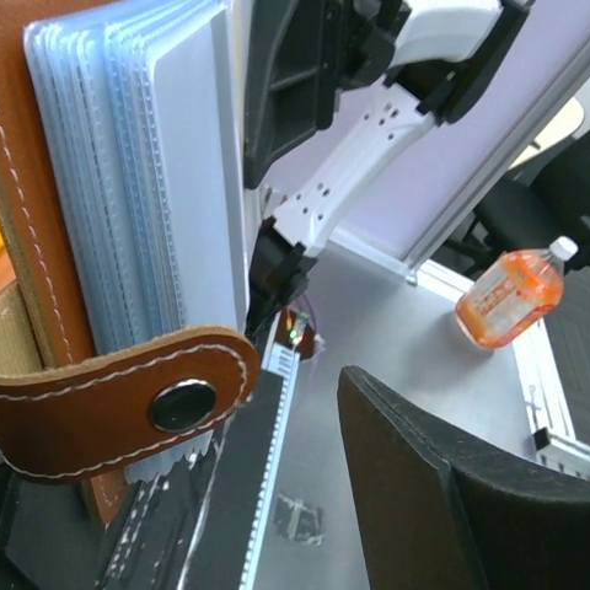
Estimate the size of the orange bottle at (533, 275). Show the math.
Real span ≈ 20.4 cm
Edges: (470, 339), (569, 240)
Apparent span = √((569 − 470)² + (339 − 240)²) = 140 px
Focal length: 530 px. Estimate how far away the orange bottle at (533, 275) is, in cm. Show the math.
Distance from the camera = focal length × real span ÷ apparent span = 530 × 20.4 ÷ 140 = 77.2 cm
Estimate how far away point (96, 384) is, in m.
0.061
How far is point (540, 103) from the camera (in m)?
0.721
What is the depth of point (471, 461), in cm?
7.6
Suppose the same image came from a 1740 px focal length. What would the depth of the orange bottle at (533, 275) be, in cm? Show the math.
Distance from the camera = focal length × real span ÷ apparent span = 1740 × 20.4 ÷ 140 = 253.5 cm
